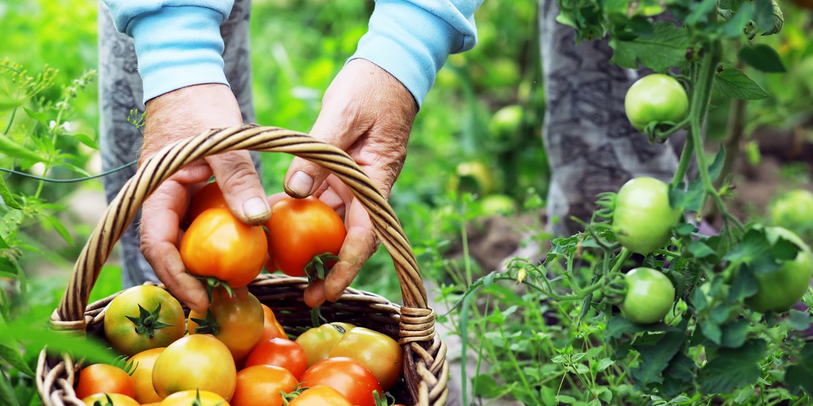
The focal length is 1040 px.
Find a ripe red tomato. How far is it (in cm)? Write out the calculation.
Position in the image: (223, 247)
Opposite edges: (183, 235), (264, 261)
Apparent size = sqrt((264 - 183)**2 + (261 - 235)**2) = 85 px
Real size ~ 7.4 cm
Depth = focal length * real size / apparent size = 1040 * 7.4 / 85 = 90.5 cm
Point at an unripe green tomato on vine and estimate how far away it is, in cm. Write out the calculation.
Position in the image: (643, 215)
Opposite edges: (642, 253), (645, 177)
Apparent size = sqrt((645 - 642)**2 + (253 - 177)**2) = 76 px
Real size ~ 6.0 cm
Depth = focal length * real size / apparent size = 1040 * 6.0 / 76 = 82.1 cm
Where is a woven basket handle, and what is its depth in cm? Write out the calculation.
Position in the image: (224, 145)
Opposite edges: (101, 219), (381, 196)
Apparent size = sqrt((381 - 101)**2 + (219 - 196)**2) = 281 px
Real size ~ 23.8 cm
Depth = focal length * real size / apparent size = 1040 * 23.8 / 281 = 88.1 cm
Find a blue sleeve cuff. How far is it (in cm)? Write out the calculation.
Position in the image: (178, 48)
Opposite edges: (137, 56), (222, 39)
Apparent size = sqrt((222 - 137)**2 + (56 - 39)**2) = 87 px
Real size ~ 8.4 cm
Depth = focal length * real size / apparent size = 1040 * 8.4 / 87 = 100.4 cm
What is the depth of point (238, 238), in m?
0.90
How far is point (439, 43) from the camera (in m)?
1.15
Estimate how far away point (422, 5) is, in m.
1.12
